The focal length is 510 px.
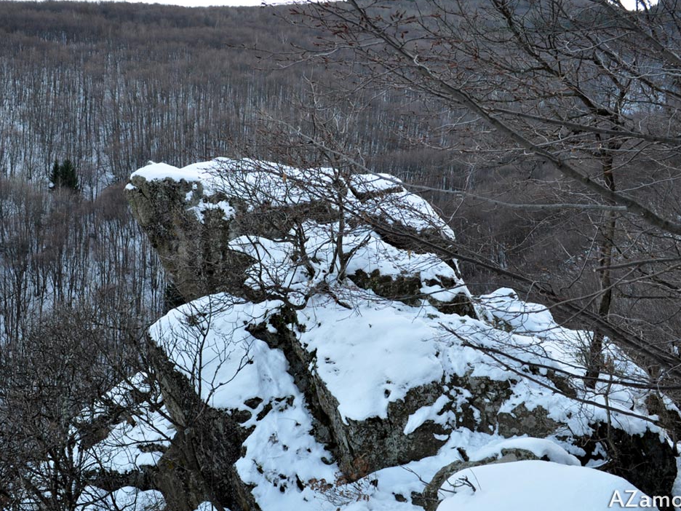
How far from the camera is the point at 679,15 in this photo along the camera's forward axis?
13.4ft

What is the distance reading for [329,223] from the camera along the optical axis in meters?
10.5

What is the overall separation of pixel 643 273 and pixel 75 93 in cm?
7993

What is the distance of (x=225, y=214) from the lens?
13.8 metres

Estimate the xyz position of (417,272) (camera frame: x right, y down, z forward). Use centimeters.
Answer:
(148, 33, 978)

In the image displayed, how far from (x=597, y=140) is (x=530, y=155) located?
494 millimetres

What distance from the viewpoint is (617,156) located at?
200 inches

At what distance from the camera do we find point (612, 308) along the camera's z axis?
437 inches

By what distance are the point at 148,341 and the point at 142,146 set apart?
55.2 m

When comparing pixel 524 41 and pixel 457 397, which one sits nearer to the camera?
pixel 524 41

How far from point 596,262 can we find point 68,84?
81.3 metres

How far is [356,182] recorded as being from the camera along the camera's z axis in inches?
244

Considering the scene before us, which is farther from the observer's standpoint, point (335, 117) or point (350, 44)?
point (335, 117)

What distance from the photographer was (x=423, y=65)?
3202 mm

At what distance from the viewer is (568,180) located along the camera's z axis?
17.8ft

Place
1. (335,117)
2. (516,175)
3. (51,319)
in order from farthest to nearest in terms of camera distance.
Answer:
(51,319)
(335,117)
(516,175)

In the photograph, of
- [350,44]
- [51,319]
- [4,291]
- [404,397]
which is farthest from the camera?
[4,291]

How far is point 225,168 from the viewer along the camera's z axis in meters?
12.3

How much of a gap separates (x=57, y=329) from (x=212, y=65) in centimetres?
7088

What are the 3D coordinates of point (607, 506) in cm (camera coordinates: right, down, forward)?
(164, 154, 311)

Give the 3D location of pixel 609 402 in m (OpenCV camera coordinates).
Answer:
(3.98, 2.17, 7.51)

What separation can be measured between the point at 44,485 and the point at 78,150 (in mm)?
59262

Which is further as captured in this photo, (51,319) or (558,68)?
(51,319)
